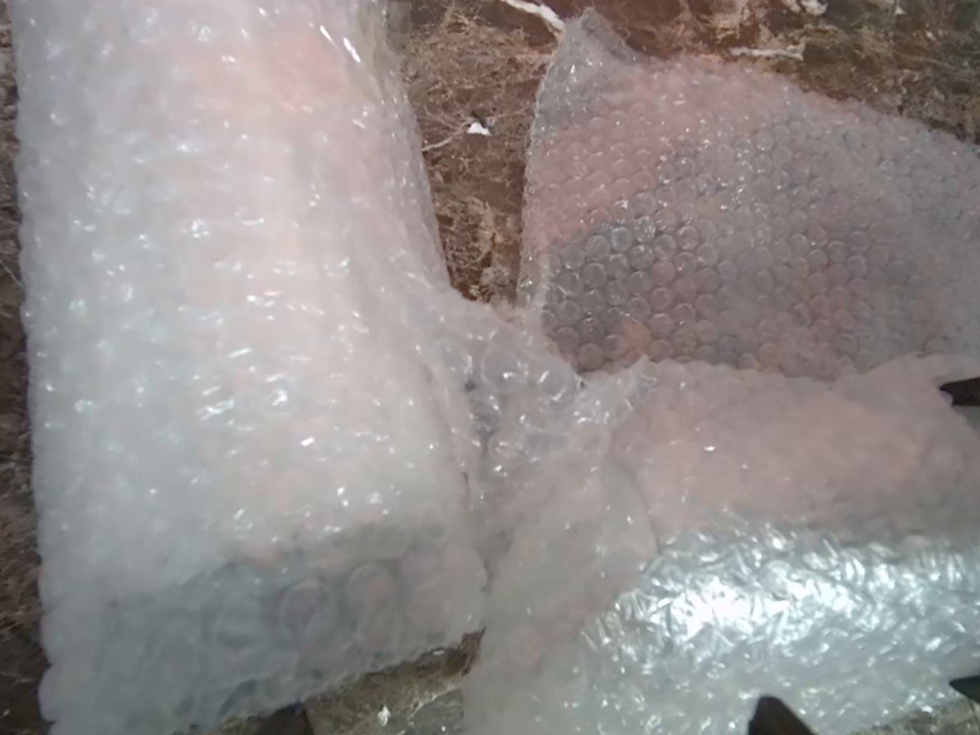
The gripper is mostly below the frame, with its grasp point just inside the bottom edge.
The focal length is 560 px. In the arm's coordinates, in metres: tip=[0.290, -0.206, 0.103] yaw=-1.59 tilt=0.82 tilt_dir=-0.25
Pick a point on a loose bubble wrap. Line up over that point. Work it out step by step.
Loose bubble wrap: pixel (781, 258)
Spot straight below the gripper: (461, 675)
Gap right in the picture ≈ 0.127 m
Gap up in the picture ≈ 0.149 m
Picture right, in the arm's axes = (cos(yaw), sin(yaw)) = (cos(-1.59), sin(-1.59)) = (-0.019, -1.000)
Picture up, in the arm's axes = (-sin(yaw), cos(yaw)) = (1.000, -0.019)
Move = gap right × picture right + gap up × picture up = 0.127 × (-0.019, -1.000) + 0.149 × (1.000, -0.019) = (0.147, -0.130) m
Goal = tip + move = (0.290, -0.206) + (0.147, -0.130) = (0.437, -0.336) m
Distance to move = √(0.147² + (-0.130)²) = 0.196 m
Lined up already (within 0.02 m)? 0.196 ≥ 0.02, so no
